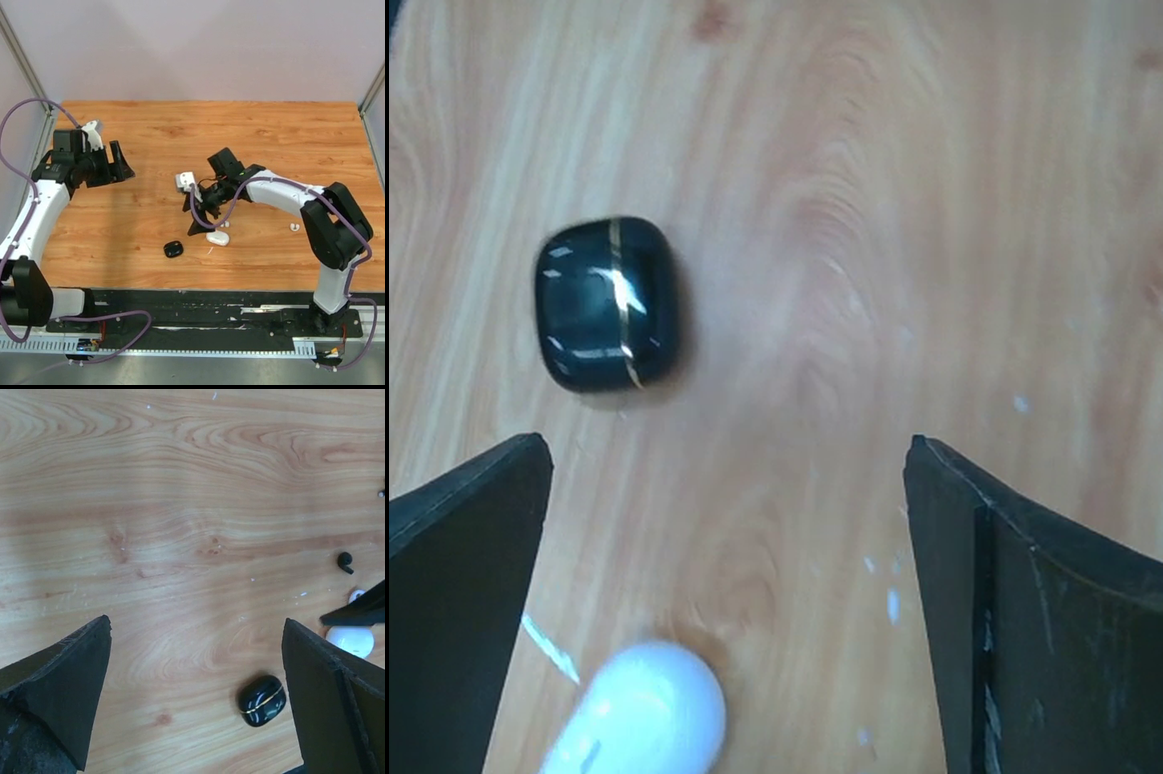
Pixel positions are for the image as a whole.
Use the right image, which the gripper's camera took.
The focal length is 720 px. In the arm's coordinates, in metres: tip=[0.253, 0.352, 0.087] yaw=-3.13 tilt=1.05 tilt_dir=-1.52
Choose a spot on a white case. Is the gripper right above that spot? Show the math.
White case: pixel (638, 721)
Where the gripper would land: (744, 472)
Error right in the image: about -0.028 m
Error up in the image: about -0.067 m
Image right, in the arm's axes = (cos(yaw), sin(yaw)) = (cos(-3.13), sin(-3.13)) = (-1.000, -0.012)
Image up, in the arm's axes = (-sin(yaw), cos(yaw)) = (0.012, -1.000)
Move = error right * image right + error up * image up = -0.028 * (-1.000, -0.012) + (-0.067) * (0.012, -1.000) = (0.027, 0.067) m
New position = tip + move = (0.253, 0.352) + (0.027, 0.067) = (0.280, 0.419) m
Length of the move = sqrt(0.027^2 + 0.067^2) = 0.072 m
Lined up (within 0.02 m)? 0.072 >= 0.02, so no
